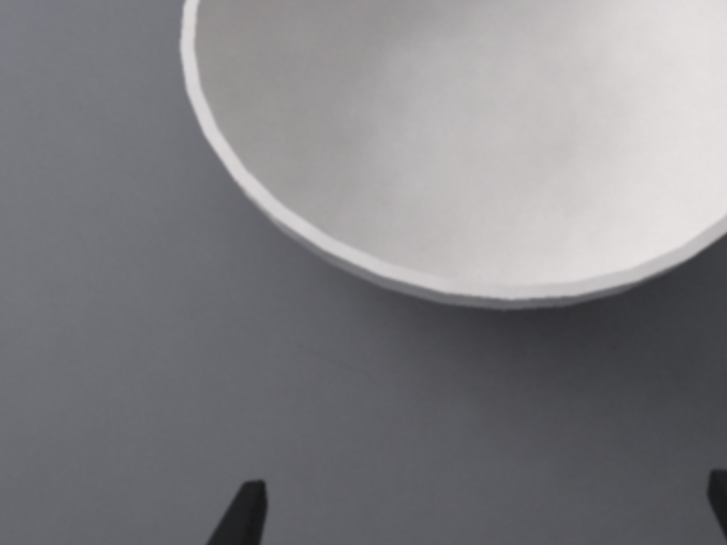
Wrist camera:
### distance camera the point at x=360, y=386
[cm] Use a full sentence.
Seen from the camera, the point at x=360, y=386 lies at a depth of 18.7 cm.

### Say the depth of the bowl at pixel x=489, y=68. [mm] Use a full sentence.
The estimated depth of the bowl at pixel x=489, y=68 from the camera is 224 mm.

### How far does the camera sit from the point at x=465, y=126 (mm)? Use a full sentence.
The point at x=465, y=126 appears at a camera distance of 215 mm.

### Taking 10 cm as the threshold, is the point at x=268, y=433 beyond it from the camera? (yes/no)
yes

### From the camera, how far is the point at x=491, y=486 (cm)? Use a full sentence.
The distance between the lens and the point at x=491, y=486 is 17.6 cm.

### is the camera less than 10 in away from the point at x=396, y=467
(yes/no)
yes

